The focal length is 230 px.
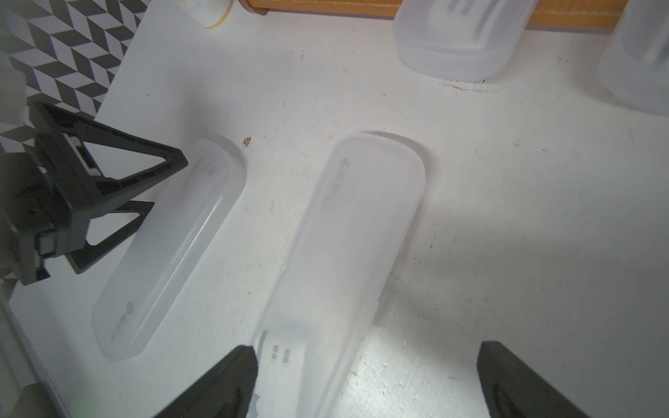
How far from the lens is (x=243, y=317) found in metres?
0.192

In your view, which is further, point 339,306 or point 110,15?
point 110,15

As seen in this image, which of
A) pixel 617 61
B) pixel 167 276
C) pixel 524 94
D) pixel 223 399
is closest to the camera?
pixel 223 399

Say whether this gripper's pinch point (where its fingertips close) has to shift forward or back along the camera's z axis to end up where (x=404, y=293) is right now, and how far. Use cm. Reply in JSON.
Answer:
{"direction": "forward", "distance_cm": 5.9}

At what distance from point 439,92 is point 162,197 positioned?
28.5 centimetres

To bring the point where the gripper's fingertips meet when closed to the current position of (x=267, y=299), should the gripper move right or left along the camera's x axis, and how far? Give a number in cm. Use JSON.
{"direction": "left", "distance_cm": 6.5}

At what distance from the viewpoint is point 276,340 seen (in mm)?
177

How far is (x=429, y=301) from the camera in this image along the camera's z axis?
0.485ft

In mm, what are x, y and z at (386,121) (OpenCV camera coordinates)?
(35, -68, 183)

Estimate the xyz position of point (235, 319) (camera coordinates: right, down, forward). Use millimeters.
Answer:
(-89, 82, 195)

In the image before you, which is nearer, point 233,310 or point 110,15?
point 233,310

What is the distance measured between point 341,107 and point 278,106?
0.067 m

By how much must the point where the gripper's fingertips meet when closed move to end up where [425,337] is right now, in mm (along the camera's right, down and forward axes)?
(46, 20, 50)

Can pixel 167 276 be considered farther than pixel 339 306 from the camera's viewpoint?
Yes

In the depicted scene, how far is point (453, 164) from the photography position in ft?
0.523

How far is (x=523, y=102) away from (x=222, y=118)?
0.874 ft

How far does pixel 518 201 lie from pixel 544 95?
0.067m

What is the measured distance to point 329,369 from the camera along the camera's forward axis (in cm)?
16.0

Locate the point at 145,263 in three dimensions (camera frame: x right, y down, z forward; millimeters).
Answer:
(-201, 47, 239)

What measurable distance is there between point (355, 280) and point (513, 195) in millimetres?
112

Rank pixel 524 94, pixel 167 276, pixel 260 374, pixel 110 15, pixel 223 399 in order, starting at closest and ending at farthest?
pixel 223 399 < pixel 524 94 < pixel 260 374 < pixel 167 276 < pixel 110 15

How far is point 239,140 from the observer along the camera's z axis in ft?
0.770

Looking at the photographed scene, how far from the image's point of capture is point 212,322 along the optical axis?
20.2cm

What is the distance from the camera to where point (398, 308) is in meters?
0.153

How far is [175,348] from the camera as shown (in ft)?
0.690

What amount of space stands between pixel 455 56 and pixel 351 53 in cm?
10.1

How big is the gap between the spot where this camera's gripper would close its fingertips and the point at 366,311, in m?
0.067
